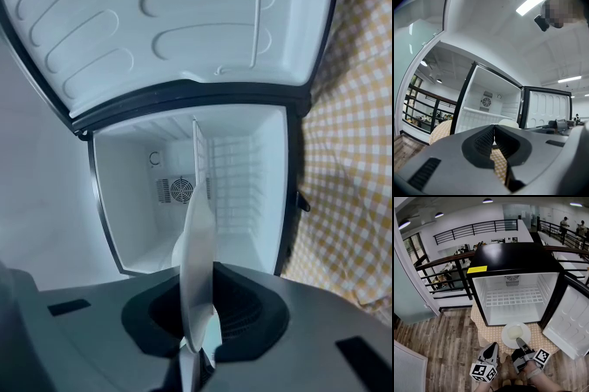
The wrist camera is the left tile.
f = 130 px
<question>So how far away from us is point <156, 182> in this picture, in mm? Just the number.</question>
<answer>471</answer>
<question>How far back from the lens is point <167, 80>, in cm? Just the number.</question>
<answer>14.5</answer>
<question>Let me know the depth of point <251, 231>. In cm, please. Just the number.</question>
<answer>43.7</answer>
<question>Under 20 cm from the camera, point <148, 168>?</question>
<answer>No</answer>
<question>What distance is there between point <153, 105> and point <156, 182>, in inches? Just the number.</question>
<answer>12.2</answer>
